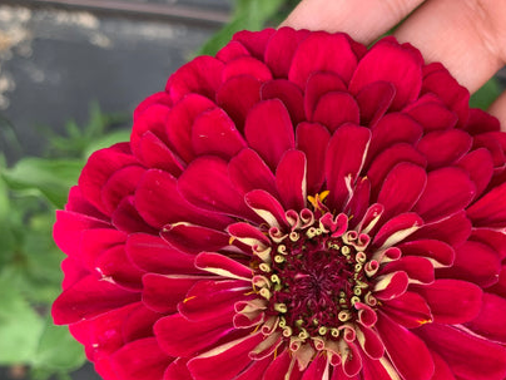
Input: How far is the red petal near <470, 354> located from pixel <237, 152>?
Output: 0.061 meters
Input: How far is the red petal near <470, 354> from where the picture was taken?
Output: 0.237 meters
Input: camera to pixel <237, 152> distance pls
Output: 0.237 meters
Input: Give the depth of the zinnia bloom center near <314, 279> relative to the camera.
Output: 0.258 meters
